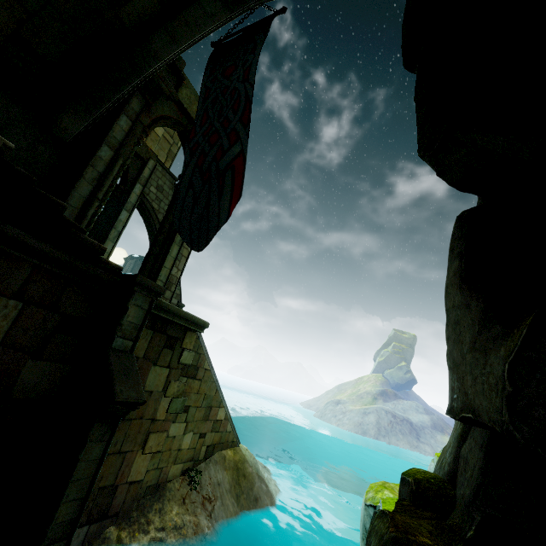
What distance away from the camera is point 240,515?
839cm

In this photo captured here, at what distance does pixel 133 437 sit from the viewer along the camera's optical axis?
6391 mm

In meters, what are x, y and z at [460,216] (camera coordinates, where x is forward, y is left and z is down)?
(2.12, -1.45, -0.44)

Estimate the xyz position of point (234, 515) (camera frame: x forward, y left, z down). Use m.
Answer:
(8.18, 1.16, 7.27)

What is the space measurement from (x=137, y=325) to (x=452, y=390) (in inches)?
217

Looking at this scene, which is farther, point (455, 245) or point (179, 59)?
point (179, 59)

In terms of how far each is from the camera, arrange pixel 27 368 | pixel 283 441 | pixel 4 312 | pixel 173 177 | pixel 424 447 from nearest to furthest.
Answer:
pixel 4 312
pixel 27 368
pixel 173 177
pixel 424 447
pixel 283 441

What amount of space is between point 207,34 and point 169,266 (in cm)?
674

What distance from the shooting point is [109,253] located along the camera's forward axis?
11.8 metres

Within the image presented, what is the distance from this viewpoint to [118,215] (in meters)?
12.0

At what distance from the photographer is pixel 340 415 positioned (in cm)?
4569

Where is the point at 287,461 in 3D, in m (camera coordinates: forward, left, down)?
(34.97, -1.80, 24.20)

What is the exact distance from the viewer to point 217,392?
9.20m

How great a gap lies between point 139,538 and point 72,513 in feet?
9.18

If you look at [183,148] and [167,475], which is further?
[183,148]

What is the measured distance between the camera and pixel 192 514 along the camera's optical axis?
23.7 feet

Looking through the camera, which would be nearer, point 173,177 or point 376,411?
point 173,177

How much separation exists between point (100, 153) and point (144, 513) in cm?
921

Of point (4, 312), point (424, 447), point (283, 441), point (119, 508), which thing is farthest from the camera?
point (283, 441)

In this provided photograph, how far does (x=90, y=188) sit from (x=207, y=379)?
642cm

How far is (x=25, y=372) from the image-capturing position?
4.30 meters

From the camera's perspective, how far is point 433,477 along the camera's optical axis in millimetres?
2578

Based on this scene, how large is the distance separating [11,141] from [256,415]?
245 ft
